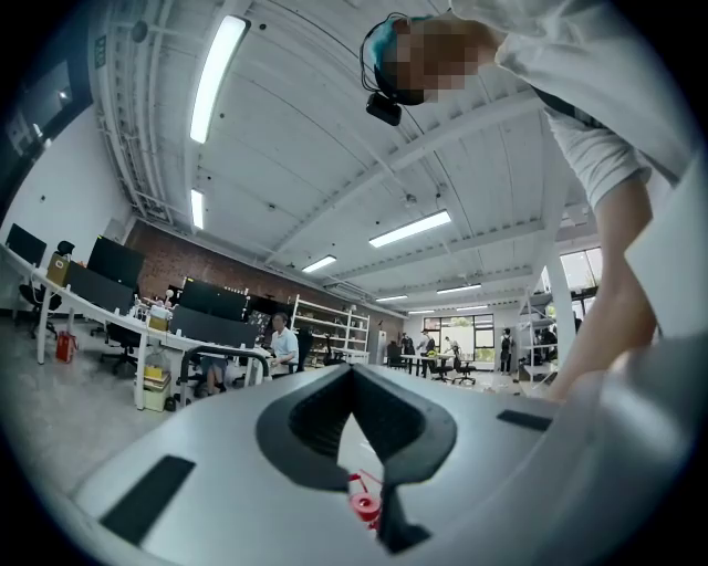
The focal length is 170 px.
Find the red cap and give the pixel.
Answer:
(365, 507)

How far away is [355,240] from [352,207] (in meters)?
0.818

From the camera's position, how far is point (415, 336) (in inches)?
180.33

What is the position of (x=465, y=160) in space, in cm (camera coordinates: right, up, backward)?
(116.2, 130.2, -133.7)

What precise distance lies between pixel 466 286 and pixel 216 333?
14.667ft

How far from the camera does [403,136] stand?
1.260m

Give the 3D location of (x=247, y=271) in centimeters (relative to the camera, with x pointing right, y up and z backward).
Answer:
(-256.1, 29.7, -357.3)

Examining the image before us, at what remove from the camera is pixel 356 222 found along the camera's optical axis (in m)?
2.572

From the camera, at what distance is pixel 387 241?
2.262m

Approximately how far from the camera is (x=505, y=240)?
2.087 metres

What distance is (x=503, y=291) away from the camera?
12.654ft

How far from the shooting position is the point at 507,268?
3.080 meters

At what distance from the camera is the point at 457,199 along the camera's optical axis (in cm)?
181.2

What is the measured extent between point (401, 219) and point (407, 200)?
0.792m

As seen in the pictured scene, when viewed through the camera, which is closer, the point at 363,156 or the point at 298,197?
the point at 363,156

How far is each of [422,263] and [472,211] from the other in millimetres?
1641

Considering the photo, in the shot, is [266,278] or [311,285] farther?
[311,285]

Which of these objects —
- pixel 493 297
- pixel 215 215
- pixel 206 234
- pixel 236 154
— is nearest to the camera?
pixel 236 154
